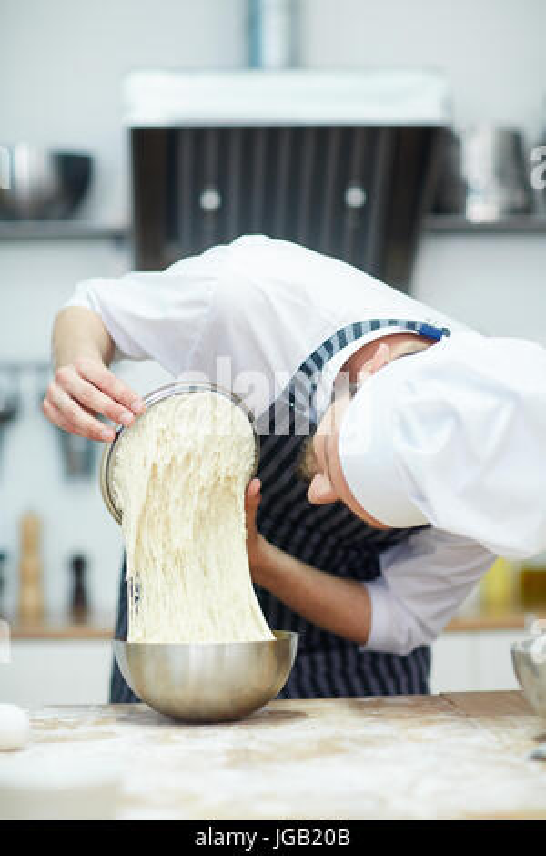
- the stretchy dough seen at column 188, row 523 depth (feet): 6.8
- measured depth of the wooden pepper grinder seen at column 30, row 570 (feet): 13.6
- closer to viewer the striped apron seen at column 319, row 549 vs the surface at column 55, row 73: striped apron seen at column 319, row 549
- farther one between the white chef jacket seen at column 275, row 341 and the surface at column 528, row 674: white chef jacket seen at column 275, row 341
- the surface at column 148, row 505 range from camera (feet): 6.8
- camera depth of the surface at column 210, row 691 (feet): 6.5
